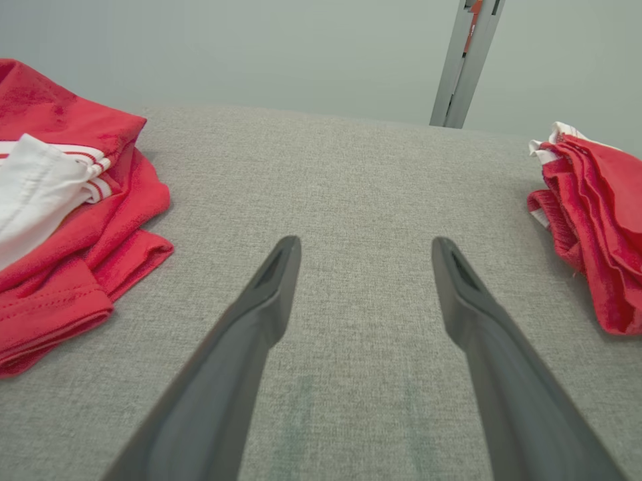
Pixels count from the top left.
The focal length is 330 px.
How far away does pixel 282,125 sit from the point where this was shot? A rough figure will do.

That's 0.35 m.

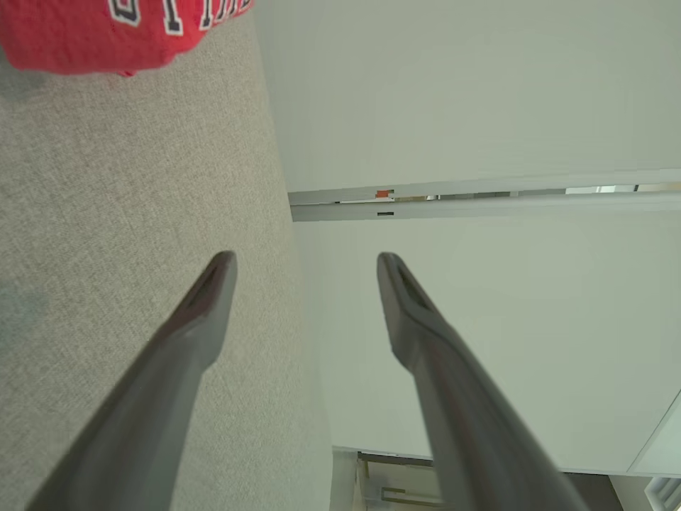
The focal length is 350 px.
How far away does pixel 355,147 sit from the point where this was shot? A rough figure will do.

That's 0.68 m.

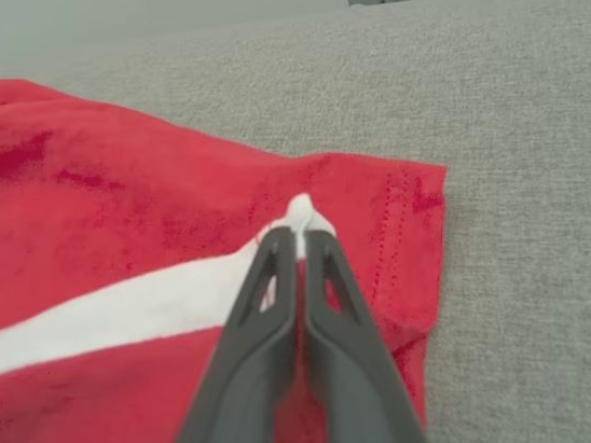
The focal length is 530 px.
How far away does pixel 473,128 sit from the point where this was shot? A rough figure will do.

That's 0.19 m.

